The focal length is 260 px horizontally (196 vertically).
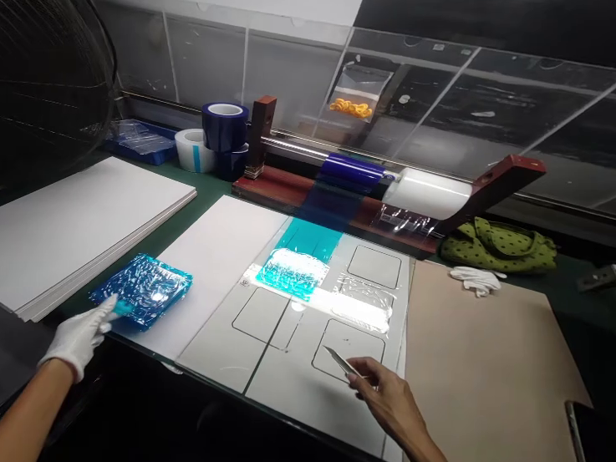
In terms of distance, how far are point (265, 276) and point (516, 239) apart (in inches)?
27.12

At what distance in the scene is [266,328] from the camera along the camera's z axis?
1.690ft

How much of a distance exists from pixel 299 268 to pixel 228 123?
516 mm

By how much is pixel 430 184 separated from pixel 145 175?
0.712 m

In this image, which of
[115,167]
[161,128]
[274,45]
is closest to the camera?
[274,45]

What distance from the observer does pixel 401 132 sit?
2.086 ft

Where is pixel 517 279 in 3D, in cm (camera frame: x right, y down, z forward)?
(53.7, 16.3, 82.1)

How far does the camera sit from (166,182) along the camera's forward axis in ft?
2.155

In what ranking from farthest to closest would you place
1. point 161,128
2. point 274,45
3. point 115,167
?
point 161,128 > point 115,167 > point 274,45

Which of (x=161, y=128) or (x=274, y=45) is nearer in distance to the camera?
(x=274, y=45)

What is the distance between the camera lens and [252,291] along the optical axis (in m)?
0.556

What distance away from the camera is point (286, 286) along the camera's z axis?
0.577m

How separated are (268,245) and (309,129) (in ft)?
1.376

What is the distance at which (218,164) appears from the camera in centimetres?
74.3

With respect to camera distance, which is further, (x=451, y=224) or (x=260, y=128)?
(x=451, y=224)

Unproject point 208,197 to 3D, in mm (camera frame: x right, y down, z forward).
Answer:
(-282, -125, 687)

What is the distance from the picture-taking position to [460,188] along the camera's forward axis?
60.5 centimetres

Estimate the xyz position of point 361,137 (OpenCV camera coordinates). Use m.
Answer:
(0.133, -0.317, 0.673)

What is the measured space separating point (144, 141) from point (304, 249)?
2.195ft

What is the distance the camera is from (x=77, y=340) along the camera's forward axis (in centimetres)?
30.6

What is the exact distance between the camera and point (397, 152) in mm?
693

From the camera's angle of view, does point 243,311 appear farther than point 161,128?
No

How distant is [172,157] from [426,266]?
85.7 cm
